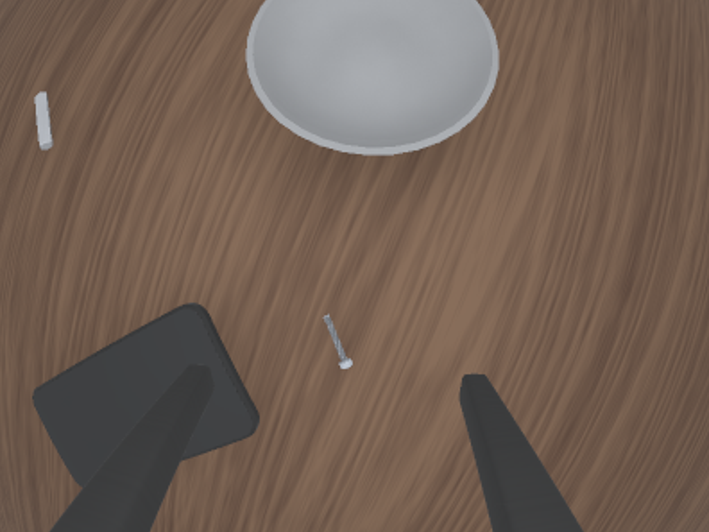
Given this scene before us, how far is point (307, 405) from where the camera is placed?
6.57 inches

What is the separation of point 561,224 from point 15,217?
0.312m

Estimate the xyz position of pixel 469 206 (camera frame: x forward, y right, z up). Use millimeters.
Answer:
(166, 52, 27)

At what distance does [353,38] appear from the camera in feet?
0.528

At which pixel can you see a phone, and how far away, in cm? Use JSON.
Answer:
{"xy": [133, 384], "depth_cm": 15.9}

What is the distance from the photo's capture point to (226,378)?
0.159m

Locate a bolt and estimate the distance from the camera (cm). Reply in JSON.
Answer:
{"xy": [346, 360], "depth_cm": 16.3}

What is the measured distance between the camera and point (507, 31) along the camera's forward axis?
16.4 cm

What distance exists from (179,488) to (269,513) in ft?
0.172

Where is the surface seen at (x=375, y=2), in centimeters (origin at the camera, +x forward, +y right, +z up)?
(15.7, 0.8, 13.2)

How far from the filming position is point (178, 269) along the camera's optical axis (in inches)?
6.56

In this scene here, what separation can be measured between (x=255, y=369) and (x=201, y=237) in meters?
0.066

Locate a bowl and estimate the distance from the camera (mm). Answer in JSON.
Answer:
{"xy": [373, 54], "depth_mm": 161}

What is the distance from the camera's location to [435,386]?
6.56 inches

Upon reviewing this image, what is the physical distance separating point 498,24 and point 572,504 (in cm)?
27.9

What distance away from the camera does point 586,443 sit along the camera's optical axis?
6.55 inches

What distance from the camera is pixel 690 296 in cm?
16.5
